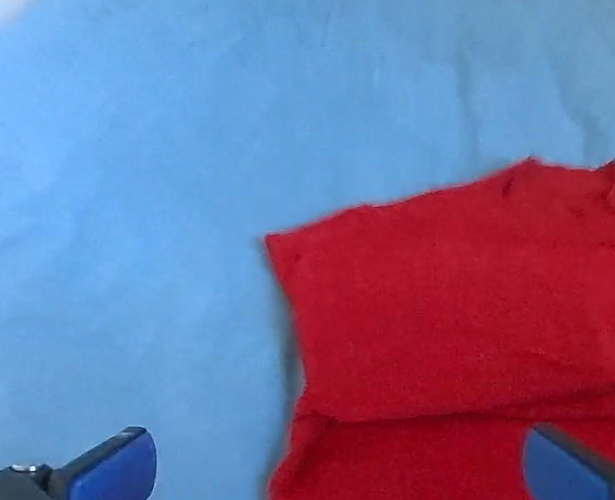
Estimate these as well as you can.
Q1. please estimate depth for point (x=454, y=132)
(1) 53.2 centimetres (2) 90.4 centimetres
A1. 1

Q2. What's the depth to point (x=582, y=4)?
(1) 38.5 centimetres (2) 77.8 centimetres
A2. 2

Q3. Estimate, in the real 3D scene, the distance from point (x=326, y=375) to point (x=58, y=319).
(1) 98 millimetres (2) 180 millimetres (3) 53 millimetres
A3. 2

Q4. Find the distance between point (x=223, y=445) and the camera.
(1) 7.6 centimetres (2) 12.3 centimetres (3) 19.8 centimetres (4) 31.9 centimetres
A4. 4

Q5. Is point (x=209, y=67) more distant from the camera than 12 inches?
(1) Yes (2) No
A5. 1

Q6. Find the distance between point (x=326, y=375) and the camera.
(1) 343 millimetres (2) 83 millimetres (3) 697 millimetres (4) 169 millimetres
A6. 1

